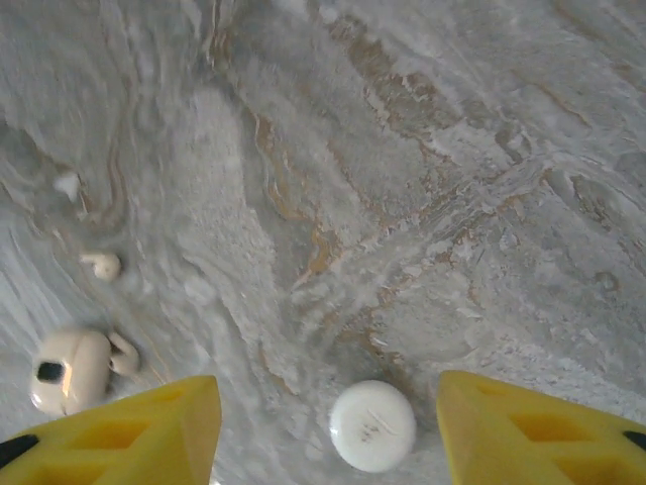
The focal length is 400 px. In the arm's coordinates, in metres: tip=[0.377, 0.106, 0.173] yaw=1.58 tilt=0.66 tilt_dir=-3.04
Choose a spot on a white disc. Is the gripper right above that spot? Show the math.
White disc: at (373, 424)
Where the gripper would land: (347, 352)
Offset right in the picture ≈ 0.014 m
Offset up in the picture ≈ -0.038 m
Picture right, in the arm's axes = (cos(yaw), sin(yaw)) = (cos(1.58), sin(1.58)) = (-0.009, 1.000)
Picture up, in the arm's axes = (-sin(yaw), cos(yaw)) = (-1.000, -0.009)
Move = offset right × picture right + offset up × picture up = 0.014 × (-0.009, 1.000) + (-0.038) × (-1.000, -0.009) = (0.038, 0.014) m
Goal = tip + move = (0.377, 0.106) + (0.038, 0.014) = (0.415, 0.120) m
Length of the move = √(0.038² + 0.014²) = 0.040 m
Lined up (within 0.02 m)? 0.040 ≥ 0.02, so no
